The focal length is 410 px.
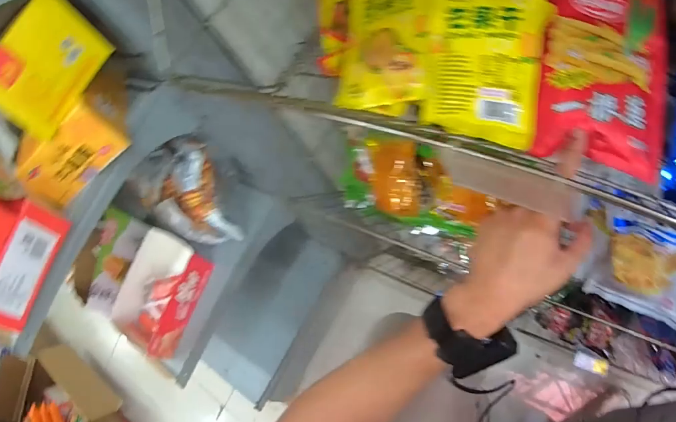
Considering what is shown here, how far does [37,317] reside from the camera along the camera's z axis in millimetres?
417

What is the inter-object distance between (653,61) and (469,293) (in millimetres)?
295

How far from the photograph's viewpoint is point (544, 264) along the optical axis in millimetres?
318

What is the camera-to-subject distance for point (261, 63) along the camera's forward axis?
53.4cm

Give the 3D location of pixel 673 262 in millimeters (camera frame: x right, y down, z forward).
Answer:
(400, 53, 366)

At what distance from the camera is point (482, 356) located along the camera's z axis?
35.8 centimetres

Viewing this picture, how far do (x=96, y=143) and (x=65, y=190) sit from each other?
0.245ft

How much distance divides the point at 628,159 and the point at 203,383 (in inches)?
49.06

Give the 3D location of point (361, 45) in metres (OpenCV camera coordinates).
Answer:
(0.026, -0.198, 0.458)

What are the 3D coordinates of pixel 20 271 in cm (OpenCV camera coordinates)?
(-37.3, 6.1, 36.8)

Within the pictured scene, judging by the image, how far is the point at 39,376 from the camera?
1.107 m

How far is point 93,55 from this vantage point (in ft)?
1.217

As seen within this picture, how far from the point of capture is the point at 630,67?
0.962 feet

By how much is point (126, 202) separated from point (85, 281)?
0.181 meters

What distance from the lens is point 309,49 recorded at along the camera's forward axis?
54.9 centimetres

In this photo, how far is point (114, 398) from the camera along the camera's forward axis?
1.174 meters
